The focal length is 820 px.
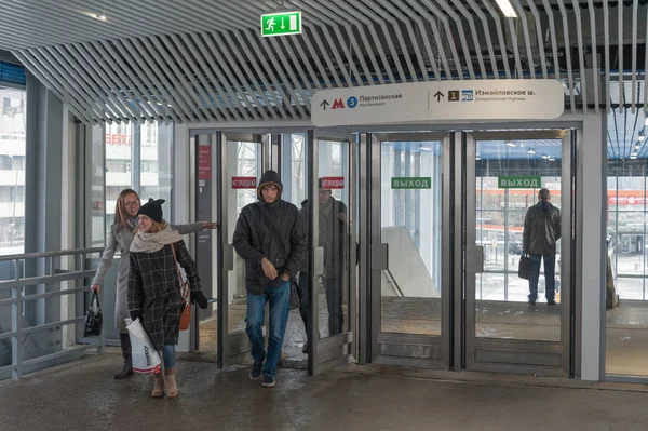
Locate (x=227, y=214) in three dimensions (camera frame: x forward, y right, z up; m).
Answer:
(7.58, -0.90, 0.01)

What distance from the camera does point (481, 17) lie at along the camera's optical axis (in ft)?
20.3

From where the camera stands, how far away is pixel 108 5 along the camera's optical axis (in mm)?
6211

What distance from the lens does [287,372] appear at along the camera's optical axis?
24.2 ft

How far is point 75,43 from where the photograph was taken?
7.70 m

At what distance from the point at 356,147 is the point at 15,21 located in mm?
3135

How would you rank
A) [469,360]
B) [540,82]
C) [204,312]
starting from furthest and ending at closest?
[204,312] → [469,360] → [540,82]

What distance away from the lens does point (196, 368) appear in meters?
7.52

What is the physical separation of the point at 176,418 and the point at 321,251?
2.06 meters

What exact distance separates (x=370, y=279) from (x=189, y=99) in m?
2.47

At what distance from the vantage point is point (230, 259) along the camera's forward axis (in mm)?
7559

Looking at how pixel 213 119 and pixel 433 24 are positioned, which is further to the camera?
pixel 213 119

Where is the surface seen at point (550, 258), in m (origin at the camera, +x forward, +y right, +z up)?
(7.22, 2.00, -0.38)

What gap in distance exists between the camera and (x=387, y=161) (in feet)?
24.9

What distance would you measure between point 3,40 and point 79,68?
2.63ft

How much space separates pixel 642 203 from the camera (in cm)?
1055

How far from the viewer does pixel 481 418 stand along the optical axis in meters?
5.94

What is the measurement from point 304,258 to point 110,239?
5.51ft

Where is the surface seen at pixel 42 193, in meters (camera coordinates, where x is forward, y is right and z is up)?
(8.45, -2.91, 0.22)

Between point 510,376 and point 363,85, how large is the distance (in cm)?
288

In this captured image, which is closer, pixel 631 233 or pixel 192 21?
pixel 192 21

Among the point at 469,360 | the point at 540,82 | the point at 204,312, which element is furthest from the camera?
the point at 204,312
